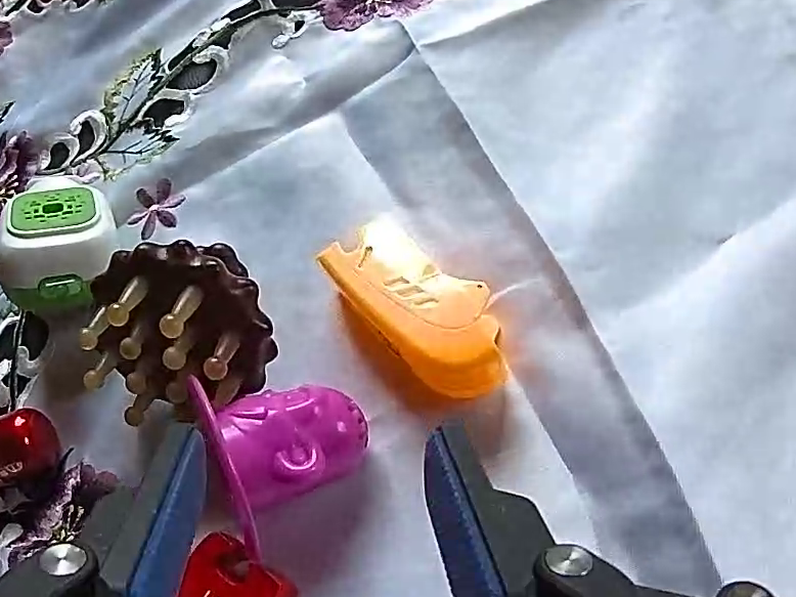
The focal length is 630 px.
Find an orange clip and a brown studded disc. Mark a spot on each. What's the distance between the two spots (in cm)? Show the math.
Orange clip: pixel (415, 309), depth ~ 18.1 cm
Brown studded disc: pixel (180, 326), depth ~ 17.2 cm
Gap in the image plane ~ 6.7 cm
Depth gap = 18.1 - 17.2 = 0.9 cm
Total distance = sqrt(gap in the image plane**2 + depth gap**2) = sqrt(6.7**2 + 0.9**2) = 6.8 cm
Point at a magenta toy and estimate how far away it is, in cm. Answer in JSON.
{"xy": [291, 442], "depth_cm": 16.6}
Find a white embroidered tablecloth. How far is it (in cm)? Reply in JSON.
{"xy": [684, 170], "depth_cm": 19.5}
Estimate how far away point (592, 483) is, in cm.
15.8
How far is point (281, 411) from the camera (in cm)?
17.1
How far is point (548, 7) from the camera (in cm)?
25.3
